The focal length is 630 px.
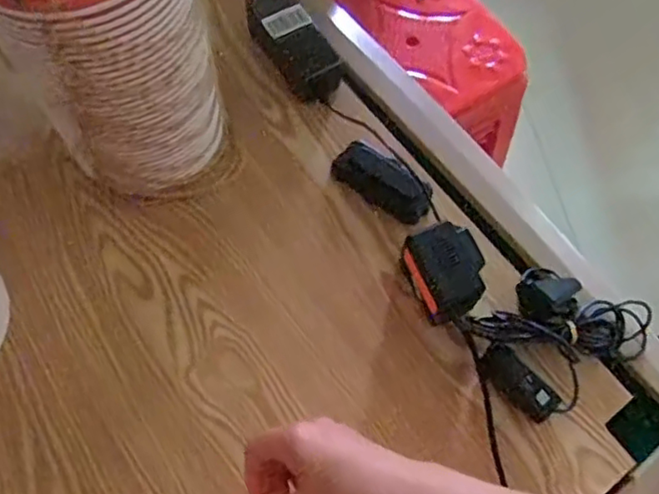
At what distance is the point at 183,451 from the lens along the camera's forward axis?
22.05 inches

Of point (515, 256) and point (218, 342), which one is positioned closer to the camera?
point (218, 342)

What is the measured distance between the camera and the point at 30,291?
61.4cm

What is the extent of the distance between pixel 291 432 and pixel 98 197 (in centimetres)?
36.6

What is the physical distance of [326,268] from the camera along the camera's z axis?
0.648 m

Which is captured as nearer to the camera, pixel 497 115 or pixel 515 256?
pixel 515 256

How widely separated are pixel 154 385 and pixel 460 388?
11.23 inches

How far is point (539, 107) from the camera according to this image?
5.436 ft

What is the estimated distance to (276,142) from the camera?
2.301ft

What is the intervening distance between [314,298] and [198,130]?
8.02 inches

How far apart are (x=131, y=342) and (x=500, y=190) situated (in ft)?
1.356

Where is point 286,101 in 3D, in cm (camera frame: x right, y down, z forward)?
(-4.9, -16.5, 71.2)

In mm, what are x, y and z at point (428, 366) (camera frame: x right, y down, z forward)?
(95, 114, 601)

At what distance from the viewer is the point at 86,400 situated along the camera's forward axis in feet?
1.890

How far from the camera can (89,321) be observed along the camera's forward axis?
1.991 feet

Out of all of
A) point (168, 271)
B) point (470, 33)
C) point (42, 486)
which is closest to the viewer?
point (42, 486)

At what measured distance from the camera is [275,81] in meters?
0.719

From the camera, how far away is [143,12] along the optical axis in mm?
461

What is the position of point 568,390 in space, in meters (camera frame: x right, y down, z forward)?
(0.222, 0.134, 0.584)

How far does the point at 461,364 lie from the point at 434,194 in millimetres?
186

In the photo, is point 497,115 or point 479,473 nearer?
point 479,473

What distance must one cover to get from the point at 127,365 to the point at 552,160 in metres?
1.402

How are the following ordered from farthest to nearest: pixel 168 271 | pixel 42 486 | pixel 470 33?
pixel 470 33 > pixel 168 271 > pixel 42 486
